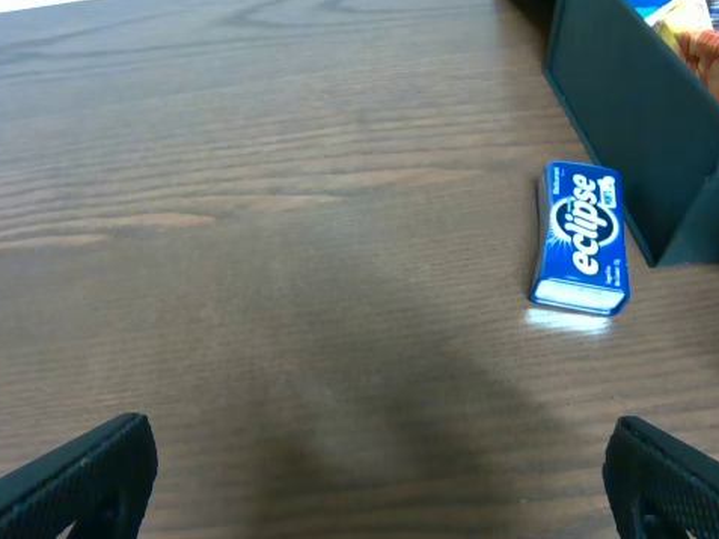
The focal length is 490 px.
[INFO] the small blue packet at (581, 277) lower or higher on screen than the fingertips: higher
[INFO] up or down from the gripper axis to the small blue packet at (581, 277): down
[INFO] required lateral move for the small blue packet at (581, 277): right
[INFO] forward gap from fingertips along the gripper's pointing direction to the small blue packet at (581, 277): 4.6 inches
